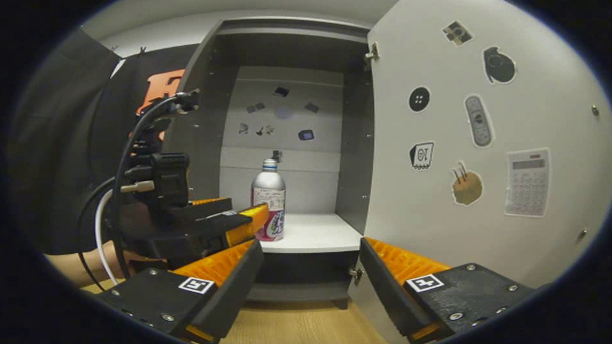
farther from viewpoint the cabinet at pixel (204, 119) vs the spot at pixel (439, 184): the cabinet at pixel (204, 119)
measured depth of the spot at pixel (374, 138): 418 millimeters
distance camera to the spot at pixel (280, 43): 469 millimeters
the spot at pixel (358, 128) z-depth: 522 millimeters
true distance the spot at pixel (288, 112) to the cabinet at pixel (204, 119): 305 millimeters
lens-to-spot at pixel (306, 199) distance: 672 millimeters
